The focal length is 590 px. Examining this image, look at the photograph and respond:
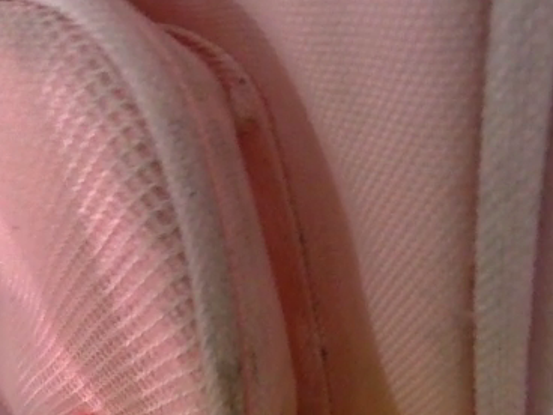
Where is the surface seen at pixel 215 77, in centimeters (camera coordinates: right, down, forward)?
(-0.8, -1.7, 8.0)

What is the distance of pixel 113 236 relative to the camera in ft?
0.270

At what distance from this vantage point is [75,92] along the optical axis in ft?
0.269

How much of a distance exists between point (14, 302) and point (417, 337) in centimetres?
8.2

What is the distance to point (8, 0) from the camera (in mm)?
92

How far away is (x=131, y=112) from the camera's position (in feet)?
0.250

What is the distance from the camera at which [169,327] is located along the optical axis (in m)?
0.077

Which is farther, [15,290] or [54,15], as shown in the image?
[15,290]

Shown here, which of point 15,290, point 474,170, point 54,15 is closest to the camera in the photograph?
point 474,170

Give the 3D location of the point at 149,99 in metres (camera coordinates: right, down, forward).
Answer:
(-0.016, -0.013, 0.074)

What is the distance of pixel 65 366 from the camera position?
10.4 cm

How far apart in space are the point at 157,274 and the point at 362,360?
0.031 meters

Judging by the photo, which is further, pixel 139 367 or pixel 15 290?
pixel 15 290

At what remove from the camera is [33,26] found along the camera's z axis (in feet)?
0.286

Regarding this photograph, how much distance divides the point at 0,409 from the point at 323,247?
108 mm

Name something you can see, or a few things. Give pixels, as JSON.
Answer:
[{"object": "mesh pocket", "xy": [56, 284]}]

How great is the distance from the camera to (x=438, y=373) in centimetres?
7.3

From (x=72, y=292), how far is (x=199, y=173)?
0.037 metres
